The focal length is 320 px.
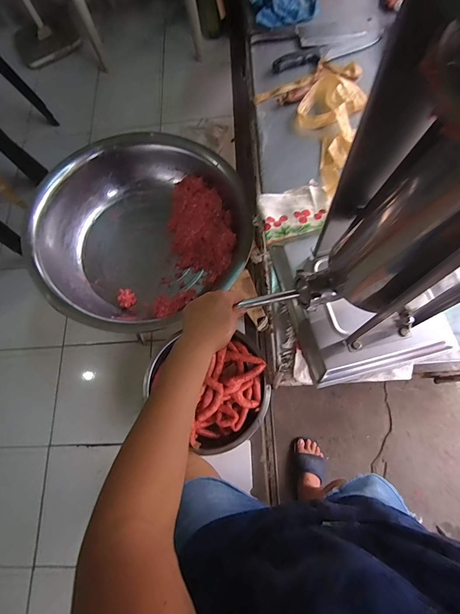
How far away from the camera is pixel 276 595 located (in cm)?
22.8

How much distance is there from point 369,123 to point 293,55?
663mm

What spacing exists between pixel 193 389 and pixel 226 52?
82.07 inches

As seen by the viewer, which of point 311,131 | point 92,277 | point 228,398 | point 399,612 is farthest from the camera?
point 228,398

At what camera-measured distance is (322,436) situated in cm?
124.3

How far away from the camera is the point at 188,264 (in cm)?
97.6

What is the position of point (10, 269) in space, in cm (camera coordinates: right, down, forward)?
(-101.7, -17.1, 148.7)

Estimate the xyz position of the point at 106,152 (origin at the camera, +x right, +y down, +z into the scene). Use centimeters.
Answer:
(-35.5, -44.3, 92.1)

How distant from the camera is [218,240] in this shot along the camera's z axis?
89.7 centimetres

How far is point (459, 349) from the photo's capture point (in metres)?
0.595

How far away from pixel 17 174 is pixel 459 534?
239.7cm

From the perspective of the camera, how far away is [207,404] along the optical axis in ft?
3.549

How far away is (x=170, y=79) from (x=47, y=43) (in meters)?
0.845

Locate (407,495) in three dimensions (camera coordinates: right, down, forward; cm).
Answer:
(63.6, 67.3, 114.6)

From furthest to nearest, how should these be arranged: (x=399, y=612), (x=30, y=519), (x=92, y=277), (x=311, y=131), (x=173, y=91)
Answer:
(x=173, y=91)
(x=30, y=519)
(x=92, y=277)
(x=311, y=131)
(x=399, y=612)

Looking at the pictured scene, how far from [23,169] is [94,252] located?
918 mm

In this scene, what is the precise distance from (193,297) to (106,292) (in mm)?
261

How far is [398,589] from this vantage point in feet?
0.685

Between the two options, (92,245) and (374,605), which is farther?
(92,245)

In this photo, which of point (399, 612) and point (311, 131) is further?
point (311, 131)

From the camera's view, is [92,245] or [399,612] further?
[92,245]

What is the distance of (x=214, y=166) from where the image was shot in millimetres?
945

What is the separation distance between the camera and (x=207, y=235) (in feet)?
2.974
